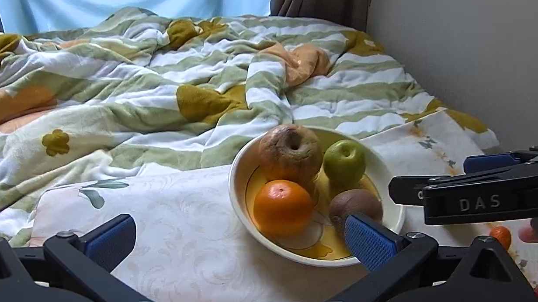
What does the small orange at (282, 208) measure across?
58 mm.
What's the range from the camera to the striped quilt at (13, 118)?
693 mm.
